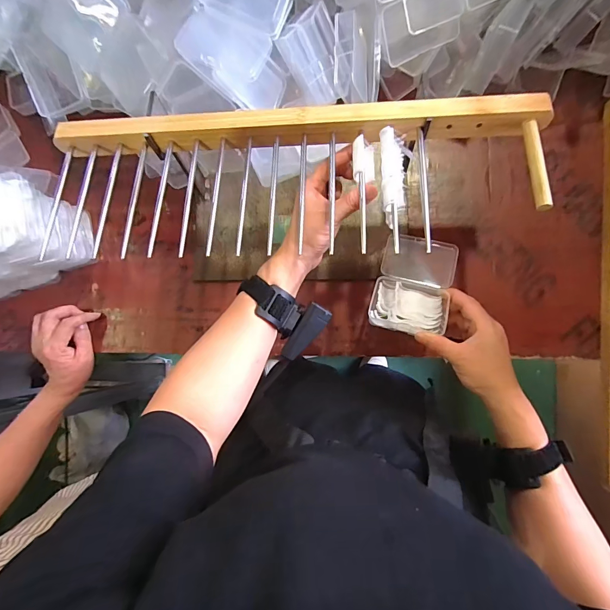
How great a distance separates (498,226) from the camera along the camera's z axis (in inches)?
18.83

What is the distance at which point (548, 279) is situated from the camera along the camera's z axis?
462 mm

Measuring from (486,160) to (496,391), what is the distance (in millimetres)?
318

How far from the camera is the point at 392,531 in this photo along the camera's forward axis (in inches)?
7.90

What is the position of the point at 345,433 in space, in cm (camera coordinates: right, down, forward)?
(4.0, 12.6, 35.0)

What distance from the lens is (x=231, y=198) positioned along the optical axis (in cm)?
49.5

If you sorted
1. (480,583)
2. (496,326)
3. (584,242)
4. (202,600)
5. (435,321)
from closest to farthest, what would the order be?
(202,600)
(480,583)
(496,326)
(435,321)
(584,242)

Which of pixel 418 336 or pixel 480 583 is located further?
pixel 418 336

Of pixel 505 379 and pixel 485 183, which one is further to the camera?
pixel 485 183

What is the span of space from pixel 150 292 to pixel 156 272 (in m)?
0.029

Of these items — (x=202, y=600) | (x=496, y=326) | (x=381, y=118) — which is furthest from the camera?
(x=496, y=326)

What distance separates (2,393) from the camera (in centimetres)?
75.1

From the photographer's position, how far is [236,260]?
497mm

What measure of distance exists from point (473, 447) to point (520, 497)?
0.057m

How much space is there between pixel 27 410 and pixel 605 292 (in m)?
0.773

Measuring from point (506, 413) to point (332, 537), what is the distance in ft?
0.837

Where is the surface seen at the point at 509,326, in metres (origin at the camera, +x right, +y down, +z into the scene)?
(0.265, 0.028, 0.456)

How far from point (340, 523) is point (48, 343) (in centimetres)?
45.7

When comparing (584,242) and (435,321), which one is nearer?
(435,321)

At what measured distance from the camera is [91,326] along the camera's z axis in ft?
1.685

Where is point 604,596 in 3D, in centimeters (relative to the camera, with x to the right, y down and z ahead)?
(25.1, 24.4, 29.7)

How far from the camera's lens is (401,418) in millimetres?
393

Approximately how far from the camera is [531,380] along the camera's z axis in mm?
1379
